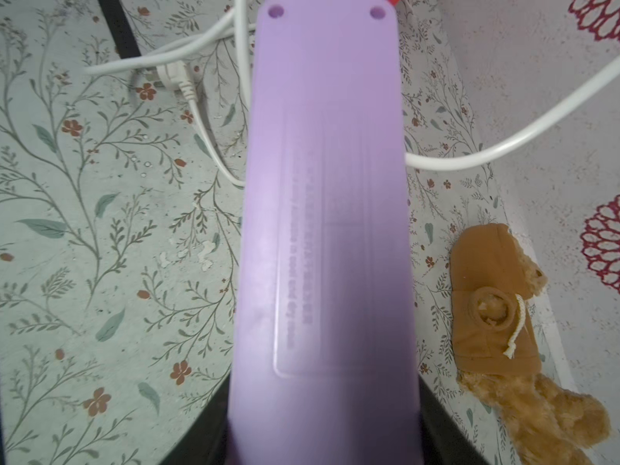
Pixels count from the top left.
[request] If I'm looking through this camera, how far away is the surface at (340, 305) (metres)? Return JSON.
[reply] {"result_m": 0.072}
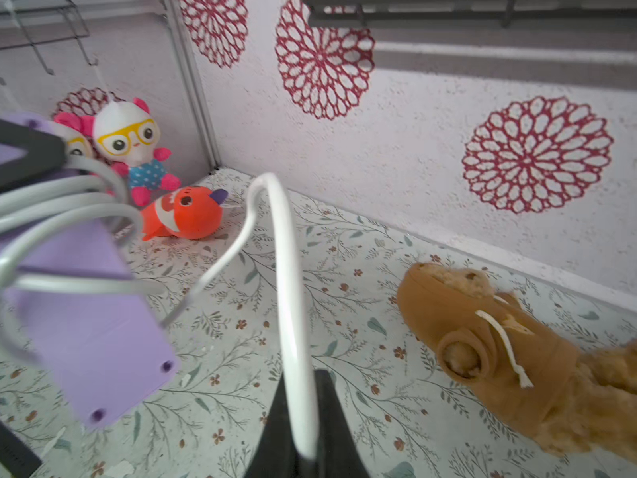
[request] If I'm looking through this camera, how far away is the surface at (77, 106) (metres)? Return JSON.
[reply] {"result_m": 0.505}
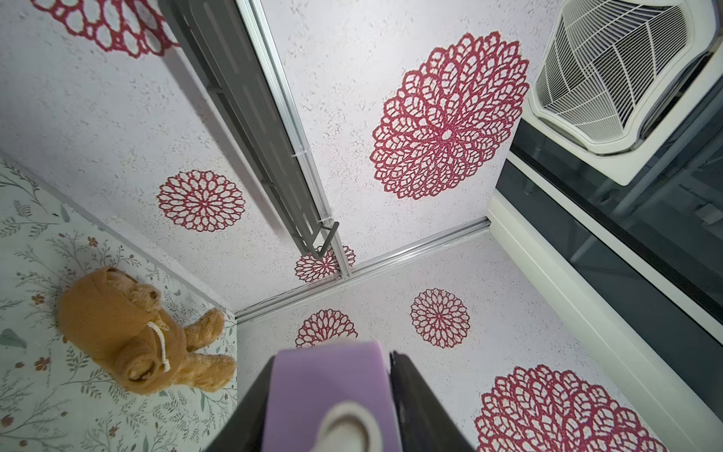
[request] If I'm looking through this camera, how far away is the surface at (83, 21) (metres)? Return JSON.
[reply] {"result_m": 0.308}
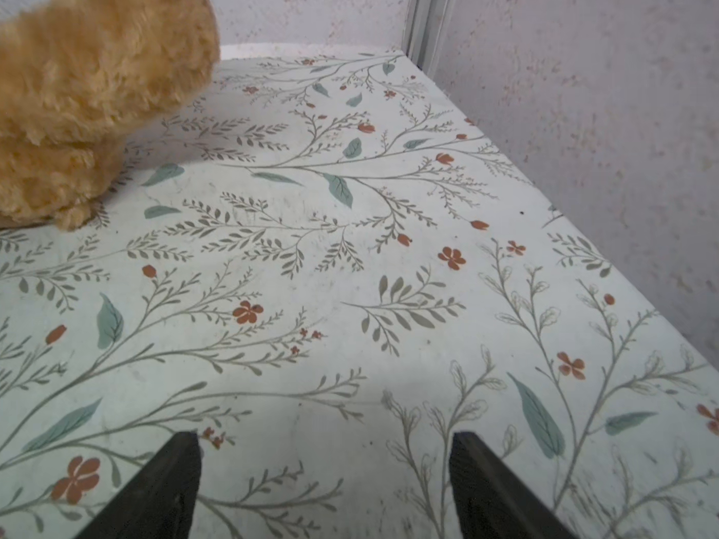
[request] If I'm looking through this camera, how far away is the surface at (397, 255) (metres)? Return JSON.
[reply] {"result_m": 0.219}
